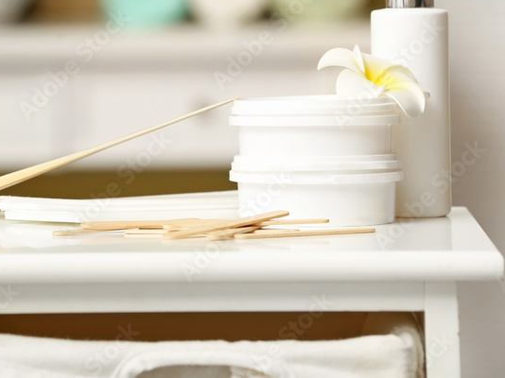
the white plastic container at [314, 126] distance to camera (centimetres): 91.3
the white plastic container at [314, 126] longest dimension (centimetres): 10.7
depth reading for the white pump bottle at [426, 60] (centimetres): 98.6
